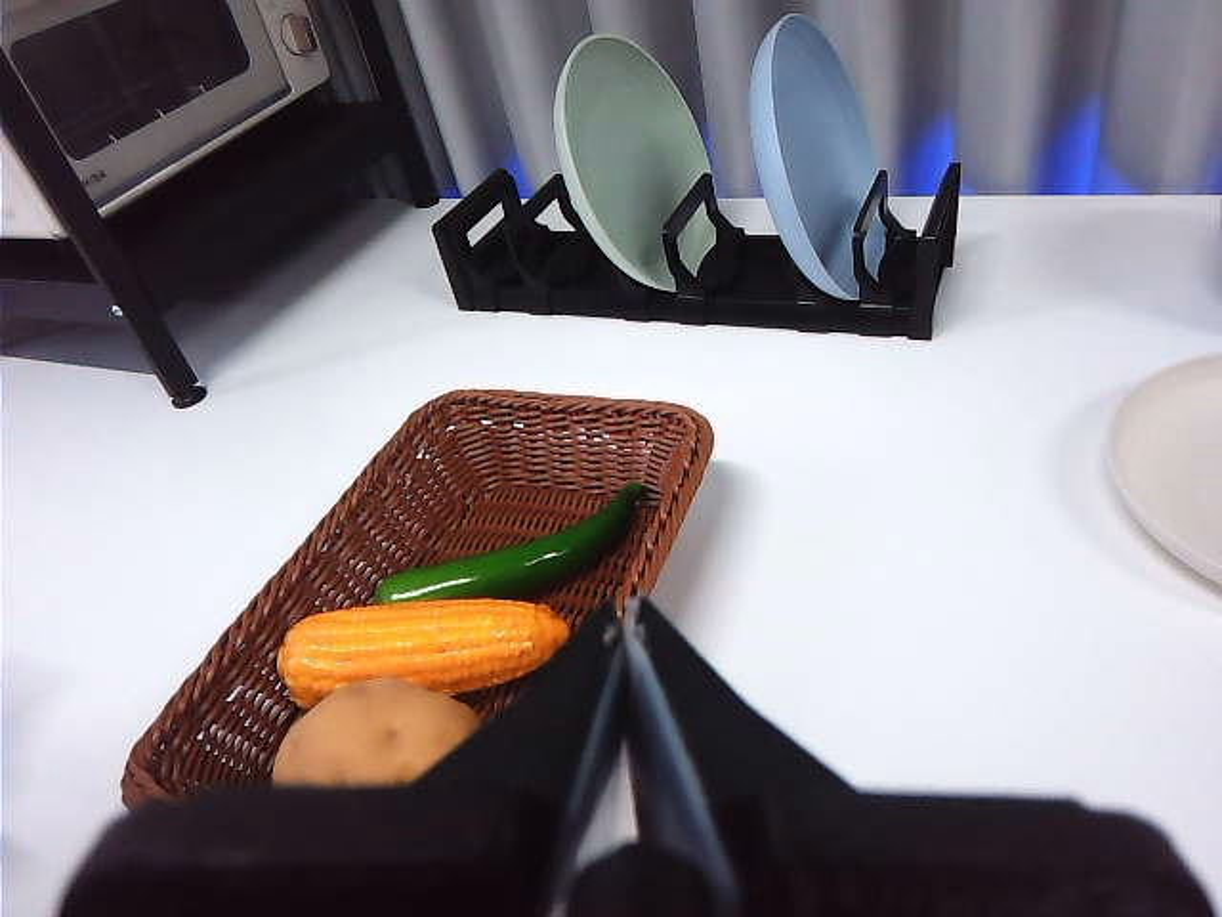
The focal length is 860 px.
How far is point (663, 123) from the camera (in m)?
0.716
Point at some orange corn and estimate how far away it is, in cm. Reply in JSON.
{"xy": [443, 644], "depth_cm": 40.0}
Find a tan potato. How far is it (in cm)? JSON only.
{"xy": [379, 730], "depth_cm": 34.9}
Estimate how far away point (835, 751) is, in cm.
38.8
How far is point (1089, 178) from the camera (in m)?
0.750
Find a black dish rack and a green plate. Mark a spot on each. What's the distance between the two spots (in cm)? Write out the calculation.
Black dish rack: at (537, 268), depth ≈ 75.1 cm
Green plate: at (631, 144), depth ≈ 69.2 cm
Offset in the image plane ≈ 11.9 cm
Depth offset = 75.1 - 69.2 = 5.9 cm
Total distance = √(offset in the image plane² + depth offset²) = √(11.9² + 5.9²) = 13.3 cm
